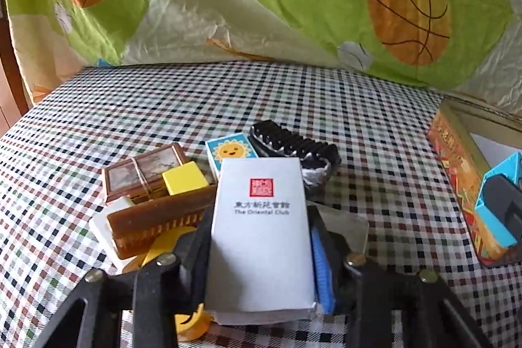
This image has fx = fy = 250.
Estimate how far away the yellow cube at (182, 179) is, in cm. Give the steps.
Actual size ~ 2.6 cm
Edges: (165, 186), (202, 173)
Apparent size = sqrt((202 - 165)**2 + (186 - 173)**2) = 39 px
Distance = focal length * actual size / apparent size = 250 * 2.6 / 39 = 16.7 cm
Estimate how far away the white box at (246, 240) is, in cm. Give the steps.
Actual size ~ 3.9 cm
Edges: (211, 242), (310, 238)
Apparent size = sqrt((310 - 211)**2 + (242 - 238)**2) = 99 px
Distance = focal length * actual size / apparent size = 250 * 3.9 / 99 = 9.8 cm
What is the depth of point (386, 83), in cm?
36.8
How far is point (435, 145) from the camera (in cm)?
24.1
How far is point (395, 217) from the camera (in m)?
0.17
